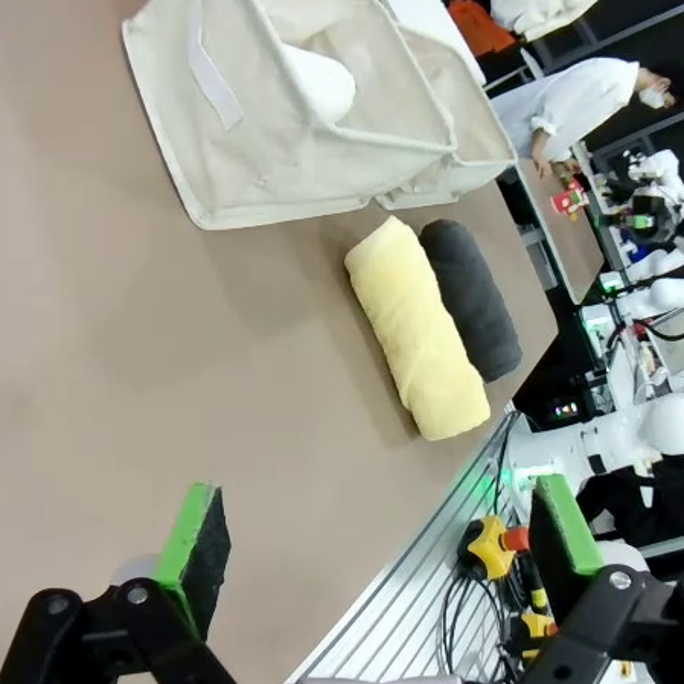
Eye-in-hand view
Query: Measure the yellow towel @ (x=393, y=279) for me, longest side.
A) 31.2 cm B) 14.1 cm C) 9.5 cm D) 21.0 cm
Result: D) 21.0 cm
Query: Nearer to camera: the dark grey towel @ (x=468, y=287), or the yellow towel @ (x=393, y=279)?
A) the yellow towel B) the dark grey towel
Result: A) the yellow towel
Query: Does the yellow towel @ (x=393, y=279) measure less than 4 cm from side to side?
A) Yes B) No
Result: B) No
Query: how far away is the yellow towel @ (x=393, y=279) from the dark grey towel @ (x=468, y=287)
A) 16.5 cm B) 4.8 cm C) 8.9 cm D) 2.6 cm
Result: A) 16.5 cm
